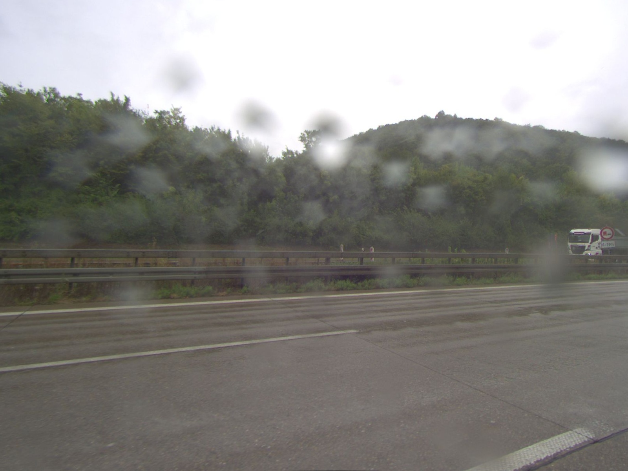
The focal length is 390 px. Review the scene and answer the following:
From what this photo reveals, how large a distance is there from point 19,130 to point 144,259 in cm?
2629

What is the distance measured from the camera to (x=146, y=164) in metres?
35.7

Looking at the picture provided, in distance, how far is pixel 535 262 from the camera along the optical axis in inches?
642

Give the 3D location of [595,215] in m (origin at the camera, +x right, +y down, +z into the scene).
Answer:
(16.43, -1.14, 21.56)

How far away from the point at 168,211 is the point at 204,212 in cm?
294

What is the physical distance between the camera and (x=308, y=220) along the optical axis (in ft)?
125

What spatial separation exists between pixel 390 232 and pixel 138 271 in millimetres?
35839

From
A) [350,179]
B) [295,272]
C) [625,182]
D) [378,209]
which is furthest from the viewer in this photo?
[378,209]

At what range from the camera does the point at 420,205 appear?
49.3 meters

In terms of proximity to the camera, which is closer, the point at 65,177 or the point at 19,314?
the point at 19,314

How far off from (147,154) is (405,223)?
1058 inches

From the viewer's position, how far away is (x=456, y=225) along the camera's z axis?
47778 millimetres

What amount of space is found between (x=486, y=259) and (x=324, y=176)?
28932 mm

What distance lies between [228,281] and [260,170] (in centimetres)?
2934

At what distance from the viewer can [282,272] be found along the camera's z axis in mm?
11226

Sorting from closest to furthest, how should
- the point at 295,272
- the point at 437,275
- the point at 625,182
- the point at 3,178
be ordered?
1. the point at 295,272
2. the point at 437,275
3. the point at 625,182
4. the point at 3,178

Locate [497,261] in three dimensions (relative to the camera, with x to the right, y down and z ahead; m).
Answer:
(7.54, 1.02, 15.42)

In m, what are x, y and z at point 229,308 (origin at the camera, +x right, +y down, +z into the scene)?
(-2.28, 1.91, 10.69)

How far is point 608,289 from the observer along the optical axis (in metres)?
20.7

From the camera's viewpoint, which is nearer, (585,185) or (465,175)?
(585,185)

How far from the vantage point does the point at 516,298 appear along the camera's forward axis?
10.1 metres

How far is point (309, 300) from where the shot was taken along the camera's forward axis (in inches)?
447

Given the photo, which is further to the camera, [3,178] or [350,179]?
[350,179]
